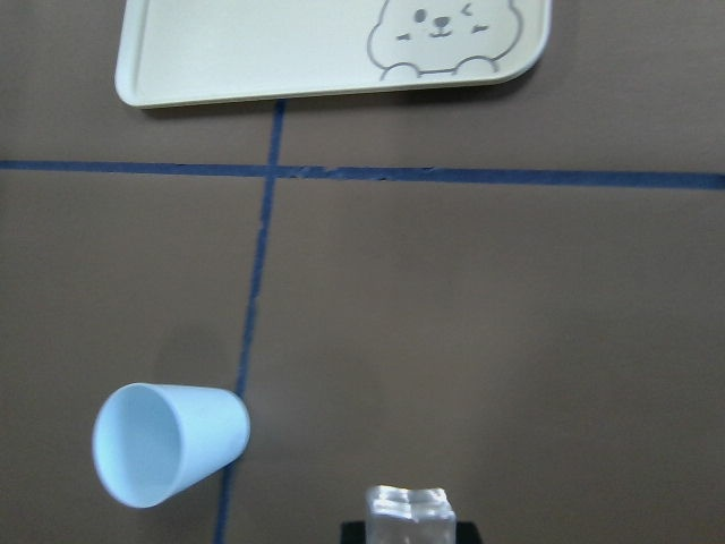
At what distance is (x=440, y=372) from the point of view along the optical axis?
347 mm

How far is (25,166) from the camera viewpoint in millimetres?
534

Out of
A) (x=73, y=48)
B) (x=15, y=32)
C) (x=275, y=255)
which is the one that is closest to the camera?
(x=275, y=255)

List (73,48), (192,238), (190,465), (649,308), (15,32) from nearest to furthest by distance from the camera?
(649,308) < (190,465) < (192,238) < (73,48) < (15,32)

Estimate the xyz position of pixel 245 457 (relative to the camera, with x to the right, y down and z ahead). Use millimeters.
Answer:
(-89, 141, 394)

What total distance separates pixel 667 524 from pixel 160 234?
41.9cm

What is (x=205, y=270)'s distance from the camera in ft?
1.412

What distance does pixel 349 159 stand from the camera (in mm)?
393

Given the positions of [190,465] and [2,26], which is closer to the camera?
[190,465]

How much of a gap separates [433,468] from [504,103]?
247 mm

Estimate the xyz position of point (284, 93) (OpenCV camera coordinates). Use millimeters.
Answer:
(-62, -139, 412)

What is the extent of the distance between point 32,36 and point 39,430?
409 mm

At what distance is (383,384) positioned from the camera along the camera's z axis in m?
0.361

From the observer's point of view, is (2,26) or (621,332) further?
(2,26)

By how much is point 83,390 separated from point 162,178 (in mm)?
201

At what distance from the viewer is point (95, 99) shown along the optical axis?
1.662 ft

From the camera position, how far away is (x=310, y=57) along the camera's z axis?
415mm

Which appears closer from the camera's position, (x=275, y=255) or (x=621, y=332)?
(x=621, y=332)

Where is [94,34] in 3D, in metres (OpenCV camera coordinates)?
(-0.268, -0.235, 0.520)

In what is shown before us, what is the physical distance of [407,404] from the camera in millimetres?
353

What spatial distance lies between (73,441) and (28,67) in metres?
0.390

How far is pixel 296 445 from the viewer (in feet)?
1.244

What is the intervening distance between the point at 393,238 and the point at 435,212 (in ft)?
0.114
